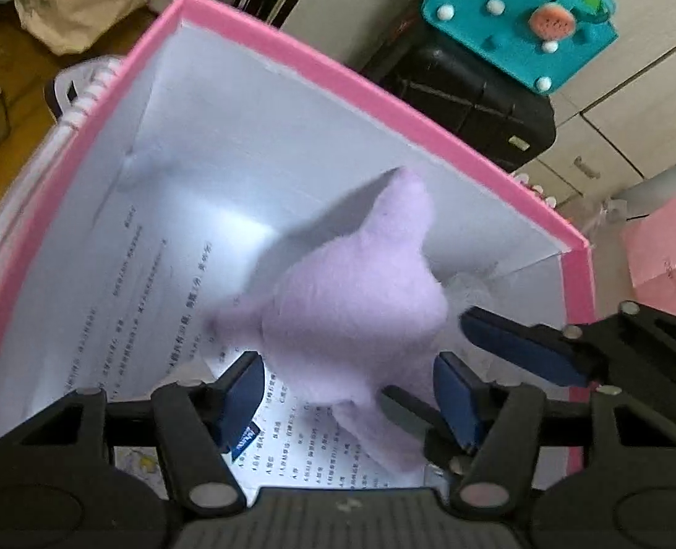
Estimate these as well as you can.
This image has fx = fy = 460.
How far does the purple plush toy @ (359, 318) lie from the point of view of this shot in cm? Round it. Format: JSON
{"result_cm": 15}

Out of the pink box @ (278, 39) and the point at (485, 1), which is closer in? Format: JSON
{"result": "pink box @ (278, 39)"}

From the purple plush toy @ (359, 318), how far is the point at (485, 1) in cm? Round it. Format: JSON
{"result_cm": 66}

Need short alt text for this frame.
Gripper over a plush toy in a box

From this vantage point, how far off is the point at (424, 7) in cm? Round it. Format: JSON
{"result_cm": 63}

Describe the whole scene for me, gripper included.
A dark gripper reaches down into a pink-rimmed box with a pale interior, where a fuzzy lavender plush toy sits over paper printed with text. Outside the box there's a black case, a teal item dotted with white balls, light cabinet-like panels and part of a brown floor.

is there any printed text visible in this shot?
Yes, there are lines of printed text on the paper.

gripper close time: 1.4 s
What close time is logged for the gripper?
The logged gripper close time is 1.4 s.

